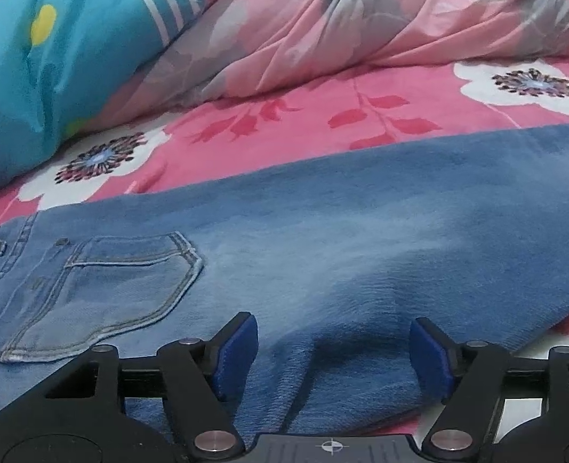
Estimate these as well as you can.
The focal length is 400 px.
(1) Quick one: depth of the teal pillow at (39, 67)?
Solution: 41.9 centimeters
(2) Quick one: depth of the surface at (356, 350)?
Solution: 14.4 centimeters
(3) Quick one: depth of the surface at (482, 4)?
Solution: 47.8 centimeters
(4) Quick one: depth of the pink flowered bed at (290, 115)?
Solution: 45.7 centimeters
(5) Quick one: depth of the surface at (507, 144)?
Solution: 26.1 centimeters
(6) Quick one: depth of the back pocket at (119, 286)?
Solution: 20.1 centimeters
